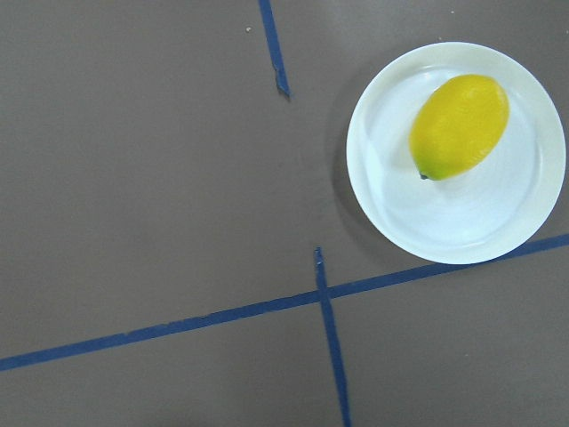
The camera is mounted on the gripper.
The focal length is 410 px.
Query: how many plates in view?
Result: There is one plate.
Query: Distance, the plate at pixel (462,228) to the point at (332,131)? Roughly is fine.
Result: ~140mm
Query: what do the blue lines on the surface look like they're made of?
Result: They look like strips of blue tape.
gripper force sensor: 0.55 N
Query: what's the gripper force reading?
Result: The gripper force sensor reads 0.55 N.
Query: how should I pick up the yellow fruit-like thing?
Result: gentle grip around its middle, don't squeeze hard
